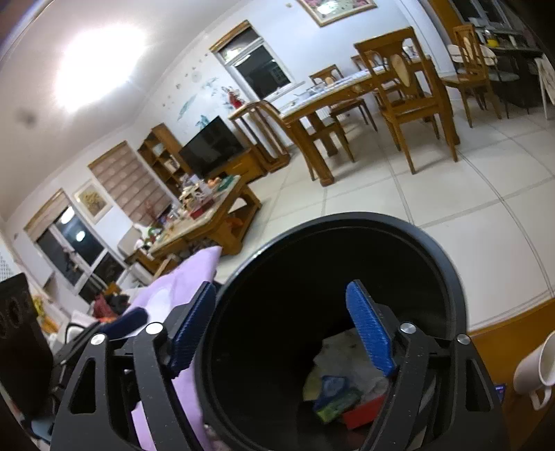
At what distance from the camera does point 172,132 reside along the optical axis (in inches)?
149.24

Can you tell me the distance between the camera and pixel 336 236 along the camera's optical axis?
0.270 m

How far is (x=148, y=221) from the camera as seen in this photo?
382.7cm

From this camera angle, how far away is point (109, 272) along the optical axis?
2.933m

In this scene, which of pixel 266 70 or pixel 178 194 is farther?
pixel 178 194

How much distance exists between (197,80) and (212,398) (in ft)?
14.160

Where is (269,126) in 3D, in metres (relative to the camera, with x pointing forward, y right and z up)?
(3.156, -0.152, 1.729)

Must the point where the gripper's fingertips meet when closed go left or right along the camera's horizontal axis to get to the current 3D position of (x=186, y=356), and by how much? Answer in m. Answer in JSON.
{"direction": "left", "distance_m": 0.043}

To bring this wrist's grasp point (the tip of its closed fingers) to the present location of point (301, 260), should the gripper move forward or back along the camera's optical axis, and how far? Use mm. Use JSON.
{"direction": "forward", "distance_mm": 171}

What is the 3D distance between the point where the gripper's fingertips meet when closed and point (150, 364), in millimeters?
87

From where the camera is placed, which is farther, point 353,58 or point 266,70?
point 266,70

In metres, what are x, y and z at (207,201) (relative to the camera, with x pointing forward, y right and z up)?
(2.072, -0.717, 0.322)

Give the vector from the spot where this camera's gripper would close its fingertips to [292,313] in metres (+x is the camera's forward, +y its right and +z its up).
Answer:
(0.197, 0.021, -0.089)

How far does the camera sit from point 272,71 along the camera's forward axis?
2.804m

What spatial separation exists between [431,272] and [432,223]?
44.52 inches

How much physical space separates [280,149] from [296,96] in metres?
0.963

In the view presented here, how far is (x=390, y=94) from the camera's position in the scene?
2.246m

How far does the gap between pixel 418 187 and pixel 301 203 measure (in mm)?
1114

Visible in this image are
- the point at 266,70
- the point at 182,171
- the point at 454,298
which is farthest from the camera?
the point at 182,171

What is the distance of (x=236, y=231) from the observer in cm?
218.2

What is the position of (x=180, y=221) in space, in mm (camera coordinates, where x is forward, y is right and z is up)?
(2405, -1184, 143)

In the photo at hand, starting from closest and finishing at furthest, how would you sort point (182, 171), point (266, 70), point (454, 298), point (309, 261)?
point (454, 298) → point (309, 261) → point (266, 70) → point (182, 171)

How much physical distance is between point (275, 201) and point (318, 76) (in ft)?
6.639

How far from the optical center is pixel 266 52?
2566 mm

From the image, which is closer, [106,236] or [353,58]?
[353,58]

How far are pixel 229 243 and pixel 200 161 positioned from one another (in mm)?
2493

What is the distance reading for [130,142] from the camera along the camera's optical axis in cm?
370.8
